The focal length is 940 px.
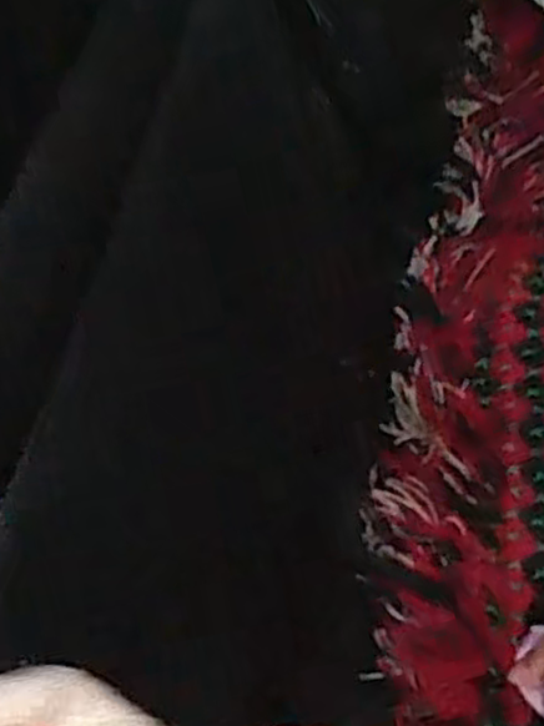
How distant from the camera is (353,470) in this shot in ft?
2.24

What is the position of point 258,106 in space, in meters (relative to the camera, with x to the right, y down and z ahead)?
(-0.010, -0.204, 0.748)

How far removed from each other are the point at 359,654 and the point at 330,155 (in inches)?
17.04

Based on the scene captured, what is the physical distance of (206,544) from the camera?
26.04 inches

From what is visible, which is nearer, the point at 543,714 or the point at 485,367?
the point at 543,714

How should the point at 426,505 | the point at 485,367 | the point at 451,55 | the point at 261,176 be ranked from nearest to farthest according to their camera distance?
the point at 426,505 < the point at 485,367 < the point at 261,176 < the point at 451,55

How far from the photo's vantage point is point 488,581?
605 mm

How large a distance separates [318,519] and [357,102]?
1.169 ft

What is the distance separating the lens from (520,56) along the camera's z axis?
876mm

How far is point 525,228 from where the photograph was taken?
0.76 metres

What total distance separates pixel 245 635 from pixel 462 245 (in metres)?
0.36

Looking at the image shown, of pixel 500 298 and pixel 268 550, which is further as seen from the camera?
pixel 500 298

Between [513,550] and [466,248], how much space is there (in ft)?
0.83

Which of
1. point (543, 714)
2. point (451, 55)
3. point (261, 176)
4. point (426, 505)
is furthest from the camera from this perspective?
point (451, 55)

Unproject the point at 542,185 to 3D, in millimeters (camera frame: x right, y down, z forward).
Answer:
(228, -150, 789)

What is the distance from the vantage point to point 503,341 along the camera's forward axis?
2.330ft

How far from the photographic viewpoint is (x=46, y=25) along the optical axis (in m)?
0.60

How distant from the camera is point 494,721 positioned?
552 mm

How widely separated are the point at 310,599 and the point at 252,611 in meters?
0.04

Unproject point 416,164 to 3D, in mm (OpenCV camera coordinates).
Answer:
(132, -183, 860)

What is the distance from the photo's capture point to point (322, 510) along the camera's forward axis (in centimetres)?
67.5

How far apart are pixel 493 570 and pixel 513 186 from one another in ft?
1.10

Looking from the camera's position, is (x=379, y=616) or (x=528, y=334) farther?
(x=528, y=334)
